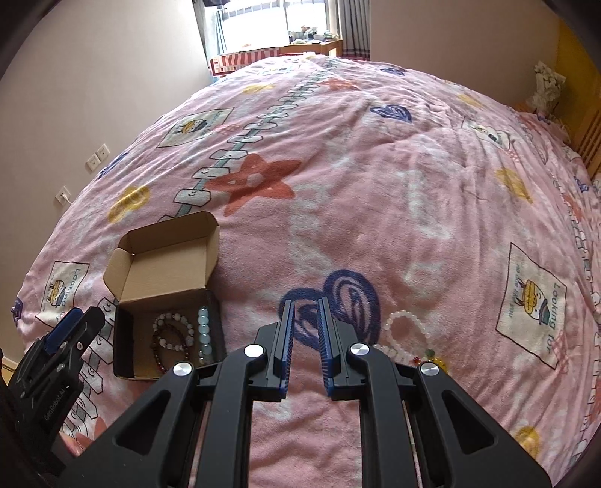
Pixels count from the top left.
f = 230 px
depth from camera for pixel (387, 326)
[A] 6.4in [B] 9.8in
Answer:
B
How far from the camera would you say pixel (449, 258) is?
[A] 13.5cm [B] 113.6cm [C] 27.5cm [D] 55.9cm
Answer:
C
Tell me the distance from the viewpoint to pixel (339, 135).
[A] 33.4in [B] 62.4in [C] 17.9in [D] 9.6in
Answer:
C
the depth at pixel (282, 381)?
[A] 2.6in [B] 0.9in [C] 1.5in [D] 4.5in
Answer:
A
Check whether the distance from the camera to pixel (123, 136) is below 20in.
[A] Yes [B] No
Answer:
B
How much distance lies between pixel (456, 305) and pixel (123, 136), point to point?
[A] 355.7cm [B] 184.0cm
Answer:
B
